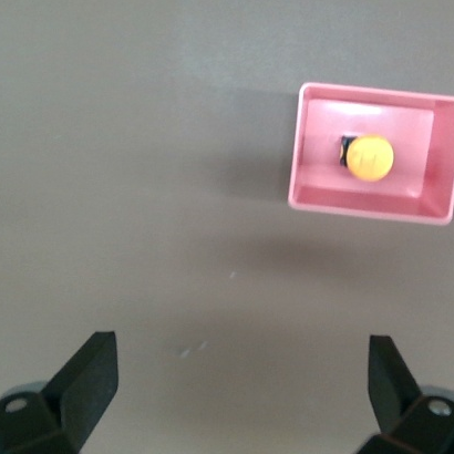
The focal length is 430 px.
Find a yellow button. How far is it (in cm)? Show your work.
Pixel: (370, 156)
Endpoints: (344, 158), (393, 158)
Size in the image = 393 - 344 = 49 px
Physical size ≈ 4.0 cm
Distance from the camera = focal length · physical size / size in the image = 430 · 4.0 / 49 = 35.1 cm
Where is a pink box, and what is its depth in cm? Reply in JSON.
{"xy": [452, 161], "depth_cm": 37.4}
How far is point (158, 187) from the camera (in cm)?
45.6
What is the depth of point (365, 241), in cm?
45.5
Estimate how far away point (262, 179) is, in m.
0.45
